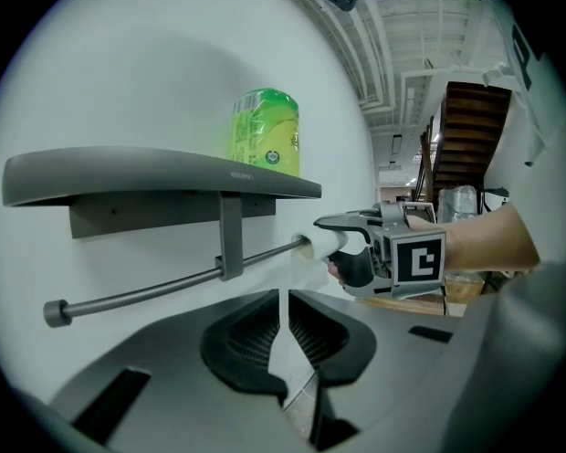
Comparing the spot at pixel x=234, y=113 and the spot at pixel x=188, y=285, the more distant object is the spot at pixel x=234, y=113.
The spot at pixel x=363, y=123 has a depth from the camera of 154 cm.
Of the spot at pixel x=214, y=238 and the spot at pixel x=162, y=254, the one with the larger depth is the spot at pixel x=214, y=238.
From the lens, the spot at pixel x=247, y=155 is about 12 cm away.
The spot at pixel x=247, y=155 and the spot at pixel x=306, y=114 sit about 32 cm from each other.
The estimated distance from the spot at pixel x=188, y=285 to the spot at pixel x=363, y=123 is 245 cm.
